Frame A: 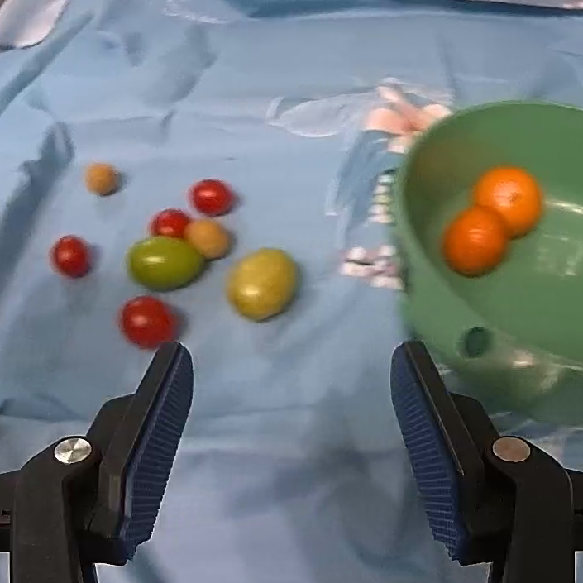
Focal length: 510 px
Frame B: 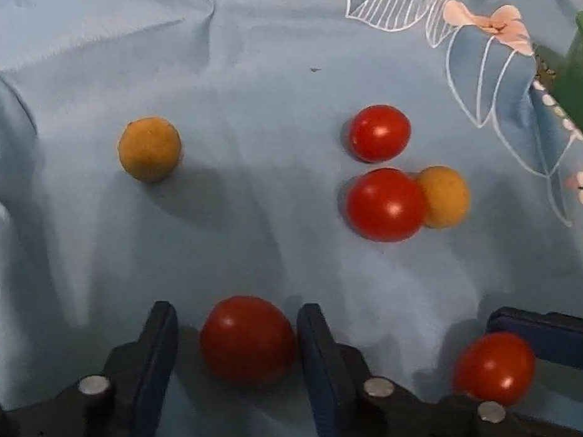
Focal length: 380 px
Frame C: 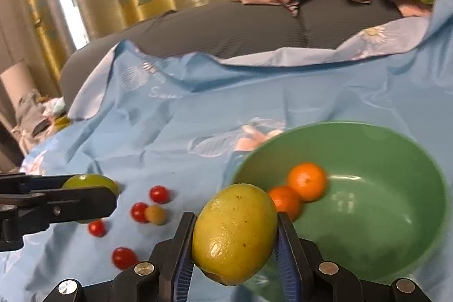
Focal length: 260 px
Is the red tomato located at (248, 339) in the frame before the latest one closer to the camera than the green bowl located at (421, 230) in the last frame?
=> yes
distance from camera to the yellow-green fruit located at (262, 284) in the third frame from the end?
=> 27.3 centimetres
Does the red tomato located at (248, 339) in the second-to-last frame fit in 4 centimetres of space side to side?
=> yes
